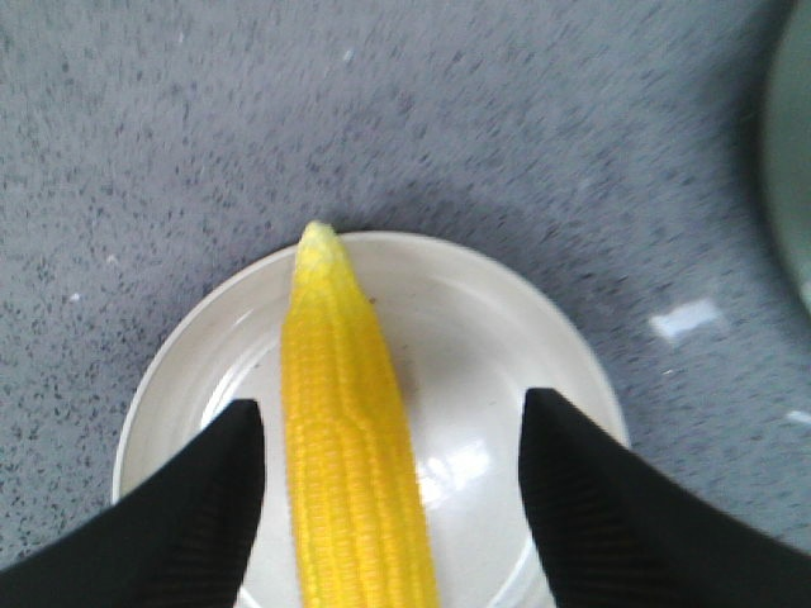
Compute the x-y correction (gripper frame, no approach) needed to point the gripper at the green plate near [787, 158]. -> Right: 14.6 centimetres, up: 2.9 centimetres
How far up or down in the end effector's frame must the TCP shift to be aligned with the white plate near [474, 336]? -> Down: 4.6 centimetres
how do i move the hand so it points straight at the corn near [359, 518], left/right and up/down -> Left: 0.9 centimetres, down: 7.8 centimetres
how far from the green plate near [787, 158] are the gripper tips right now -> About 19.4 centimetres
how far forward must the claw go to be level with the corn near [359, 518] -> About 6.3 centimetres
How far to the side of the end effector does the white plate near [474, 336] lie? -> Right: 3.7 centimetres
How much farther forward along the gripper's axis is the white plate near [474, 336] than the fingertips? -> About 13.3 centimetres
